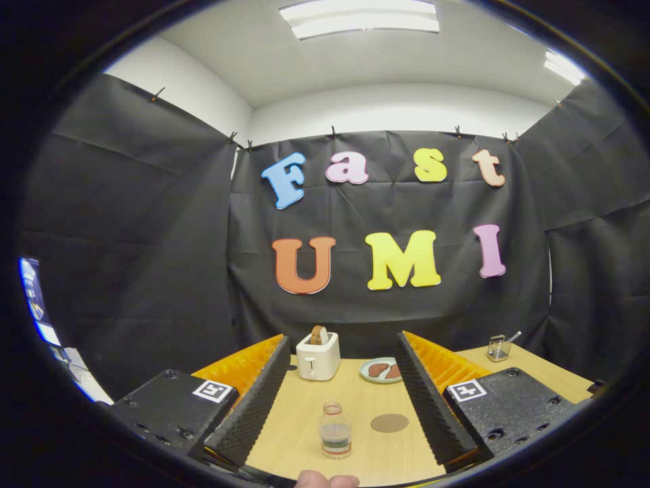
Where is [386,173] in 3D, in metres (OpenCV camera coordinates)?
(0.318, -0.435, 1.093)

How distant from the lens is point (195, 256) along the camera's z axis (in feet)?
2.996

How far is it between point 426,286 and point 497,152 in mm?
1099

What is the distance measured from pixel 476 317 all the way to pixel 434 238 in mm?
486

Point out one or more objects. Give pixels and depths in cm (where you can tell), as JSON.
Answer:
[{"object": "pale plate", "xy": [368, 371], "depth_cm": 67.4}, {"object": "light wooden table", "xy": [302, 419]}, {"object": "small wire basket", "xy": [498, 348]}, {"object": "small clear bottle", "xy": [336, 430]}, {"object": "round brown coaster", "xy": [389, 423]}, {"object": "white toaster", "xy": [318, 358], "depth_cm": 62.6}]

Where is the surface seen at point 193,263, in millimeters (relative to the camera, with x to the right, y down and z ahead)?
(-613, 98, 896)

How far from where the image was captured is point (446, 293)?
863 mm

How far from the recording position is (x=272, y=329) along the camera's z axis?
3.168ft

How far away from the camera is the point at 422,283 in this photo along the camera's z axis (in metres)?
0.900

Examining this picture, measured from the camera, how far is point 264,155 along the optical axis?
1279 mm

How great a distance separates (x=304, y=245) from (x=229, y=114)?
198.9 cm

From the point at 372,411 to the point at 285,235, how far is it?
931 mm

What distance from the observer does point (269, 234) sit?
110.6cm

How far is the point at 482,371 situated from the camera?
0.073 metres

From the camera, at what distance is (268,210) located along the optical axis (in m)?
1.157

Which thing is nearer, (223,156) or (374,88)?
(223,156)

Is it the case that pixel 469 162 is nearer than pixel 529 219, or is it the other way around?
pixel 529 219

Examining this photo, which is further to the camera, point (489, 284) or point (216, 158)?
point (216, 158)
